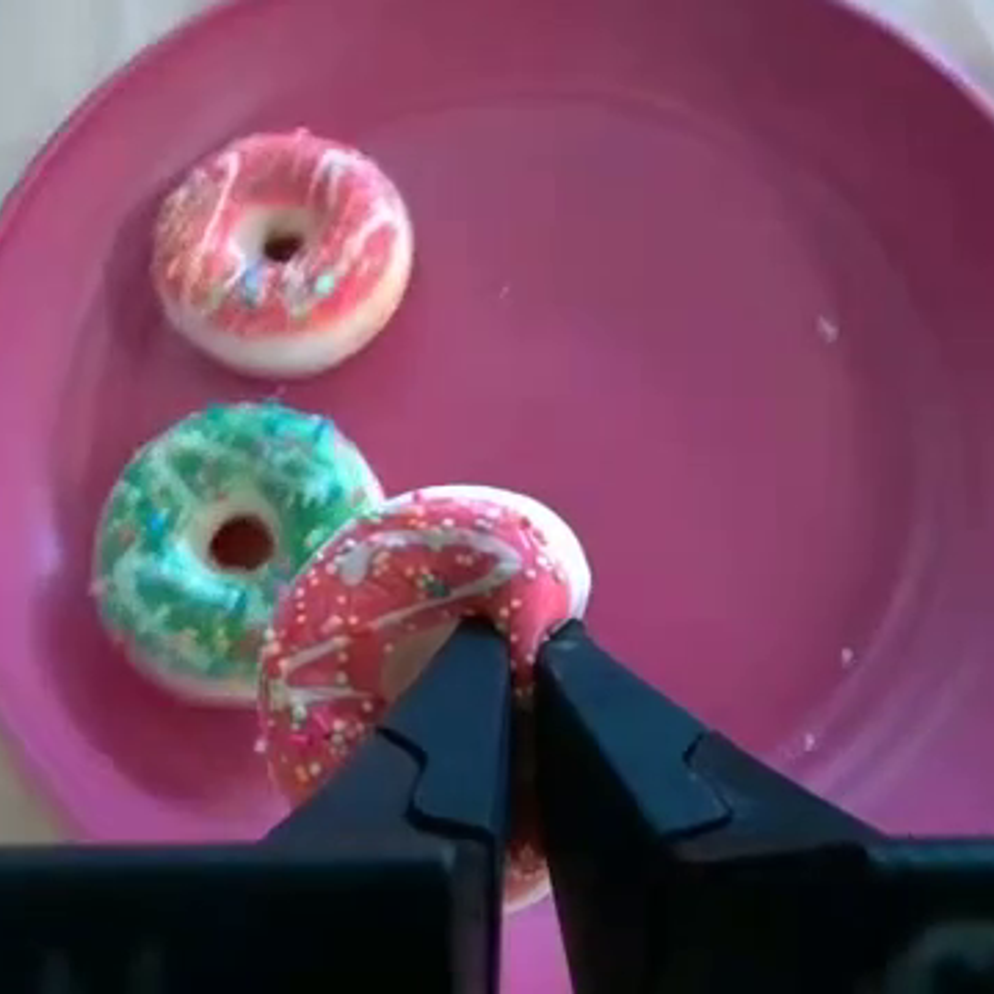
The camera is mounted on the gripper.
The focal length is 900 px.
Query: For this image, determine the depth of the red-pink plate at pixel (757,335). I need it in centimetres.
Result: 17.3
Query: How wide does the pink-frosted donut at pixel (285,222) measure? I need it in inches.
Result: 1.9
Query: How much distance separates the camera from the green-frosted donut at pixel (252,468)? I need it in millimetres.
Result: 153
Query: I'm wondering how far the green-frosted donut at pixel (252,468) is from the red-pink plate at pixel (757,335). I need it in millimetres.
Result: 99
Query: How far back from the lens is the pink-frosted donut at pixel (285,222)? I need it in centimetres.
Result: 17.7
